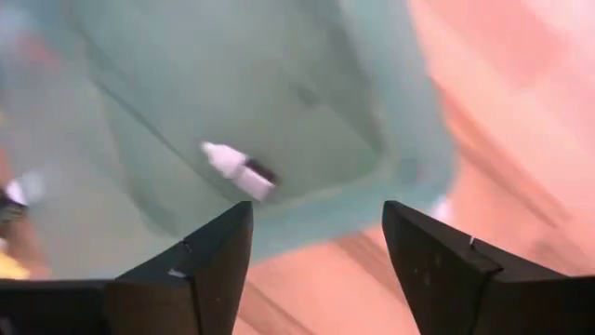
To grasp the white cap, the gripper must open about 2 centimeters.
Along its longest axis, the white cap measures 6 centimeters.
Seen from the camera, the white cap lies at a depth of 20 centimeters.
